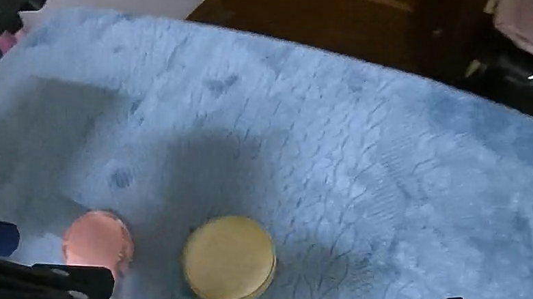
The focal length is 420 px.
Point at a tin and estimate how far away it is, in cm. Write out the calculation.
Position in the image: (231, 260)
Opposite edges: (181, 261), (277, 261)
Apparent size = 277 - 181 = 96 px
Physical size ≈ 5.5 cm
Depth = focal length × physical size / apparent size = 420 × 5.5 / 96 = 24.1 cm
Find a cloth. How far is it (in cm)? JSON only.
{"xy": [415, 226], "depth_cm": 25.8}
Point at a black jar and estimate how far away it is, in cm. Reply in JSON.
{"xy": [525, 82], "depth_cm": 77.0}
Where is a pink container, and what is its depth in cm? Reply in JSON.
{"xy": [99, 243], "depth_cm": 22.8}
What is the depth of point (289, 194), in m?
0.267
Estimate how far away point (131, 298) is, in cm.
22.6
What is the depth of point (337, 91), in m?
0.315
